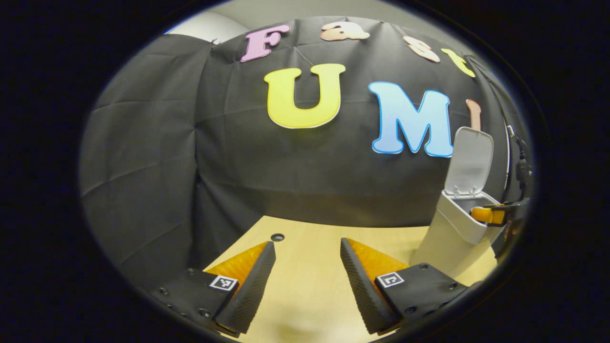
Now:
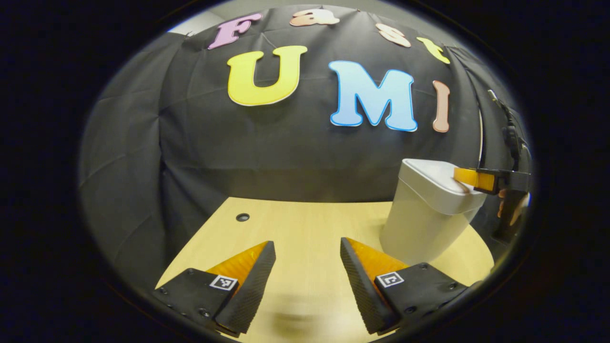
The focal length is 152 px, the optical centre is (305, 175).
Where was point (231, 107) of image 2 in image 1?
[271, 128]
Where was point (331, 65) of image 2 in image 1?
[371, 86]
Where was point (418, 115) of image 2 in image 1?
[454, 138]
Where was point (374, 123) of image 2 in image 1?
[414, 150]
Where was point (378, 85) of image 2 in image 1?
[417, 109]
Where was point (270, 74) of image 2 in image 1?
[310, 94]
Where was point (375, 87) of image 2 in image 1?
[415, 111]
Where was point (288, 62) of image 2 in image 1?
[327, 83]
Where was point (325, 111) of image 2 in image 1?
[365, 136]
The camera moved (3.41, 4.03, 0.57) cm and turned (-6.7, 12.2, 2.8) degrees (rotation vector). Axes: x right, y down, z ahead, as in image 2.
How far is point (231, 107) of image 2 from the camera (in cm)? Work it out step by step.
In image 1: (271, 128)
Lens distortion: too large to triangulate
Estimated depth ~ 53.9 cm
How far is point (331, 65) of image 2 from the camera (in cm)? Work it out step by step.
In image 1: (371, 86)
Lens distortion: too large to triangulate
Estimated depth ~ 43.0 cm
